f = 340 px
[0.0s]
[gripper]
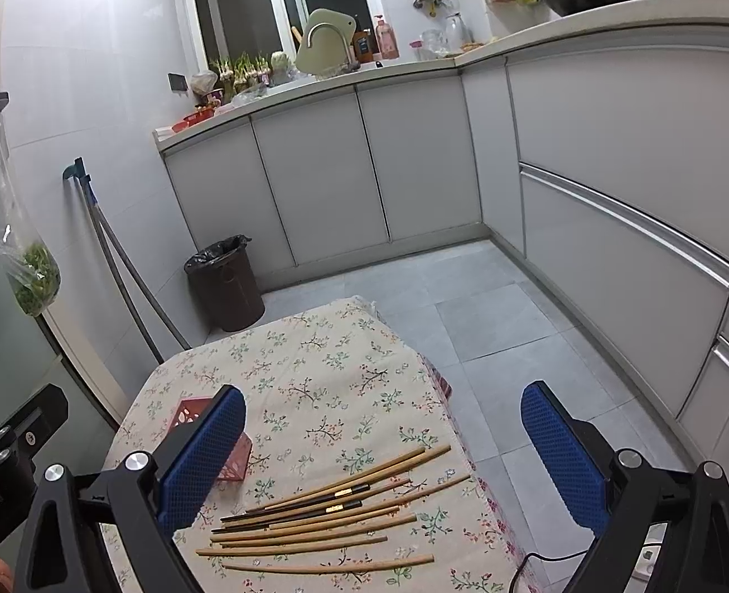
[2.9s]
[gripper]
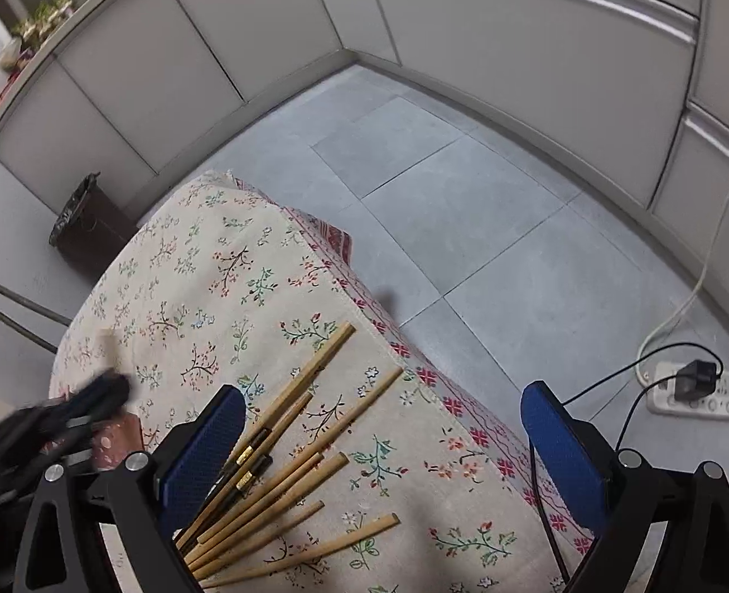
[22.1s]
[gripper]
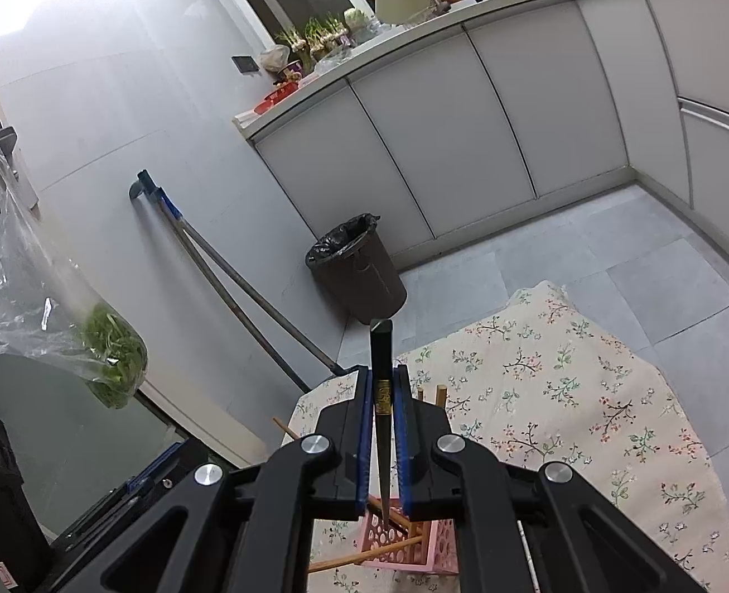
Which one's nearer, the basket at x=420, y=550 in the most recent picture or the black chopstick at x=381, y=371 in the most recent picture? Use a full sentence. Comparing the basket at x=420, y=550 in the most recent picture with the black chopstick at x=381, y=371 in the most recent picture, the nearer to the camera is the black chopstick.
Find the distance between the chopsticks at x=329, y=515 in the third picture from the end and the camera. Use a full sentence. In camera coordinates, the chopsticks at x=329, y=515 in the third picture from the end has a depth of 33.3 centimeters.
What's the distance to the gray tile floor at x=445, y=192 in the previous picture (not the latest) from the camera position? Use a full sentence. Seen from the camera, the gray tile floor at x=445, y=192 in the previous picture (not the latest) lies at a depth of 64.6 centimeters.
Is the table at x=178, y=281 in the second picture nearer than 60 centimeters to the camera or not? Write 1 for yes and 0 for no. 1
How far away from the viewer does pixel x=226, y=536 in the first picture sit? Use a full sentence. Pixel x=226, y=536 in the first picture lies at roughly 32.2 centimeters from the camera.
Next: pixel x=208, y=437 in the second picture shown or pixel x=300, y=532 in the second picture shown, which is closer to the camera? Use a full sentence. Out of pixel x=208, y=437 in the second picture shown and pixel x=300, y=532 in the second picture shown, closest to the camera is pixel x=208, y=437 in the second picture shown.
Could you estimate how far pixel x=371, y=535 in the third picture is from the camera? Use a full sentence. In camera coordinates, pixel x=371, y=535 in the third picture has a depth of 27.4 centimeters.
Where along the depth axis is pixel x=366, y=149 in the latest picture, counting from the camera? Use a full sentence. The estimated depth of pixel x=366, y=149 in the latest picture from the camera is 106.4 centimeters.
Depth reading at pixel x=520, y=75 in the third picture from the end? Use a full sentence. Measured from the camera, pixel x=520, y=75 in the third picture from the end is 69.0 centimeters away.
